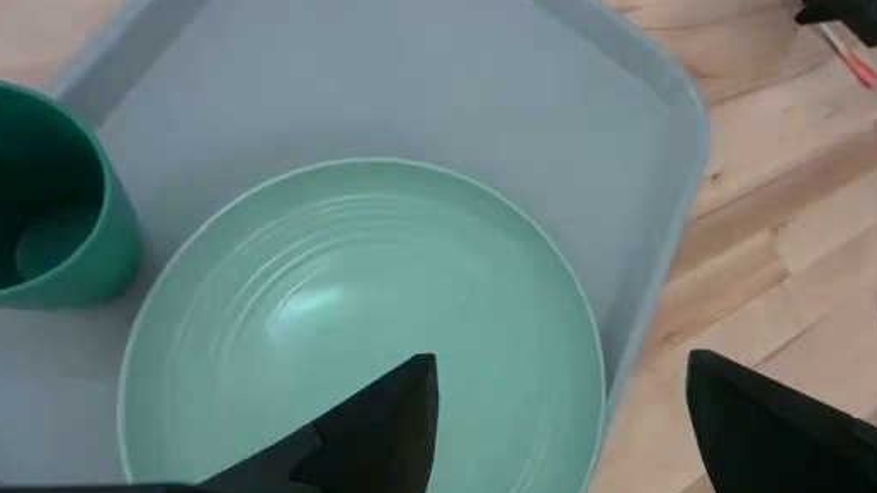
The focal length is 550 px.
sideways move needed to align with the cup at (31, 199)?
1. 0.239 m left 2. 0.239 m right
1
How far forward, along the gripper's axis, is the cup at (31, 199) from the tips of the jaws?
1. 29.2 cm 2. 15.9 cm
2
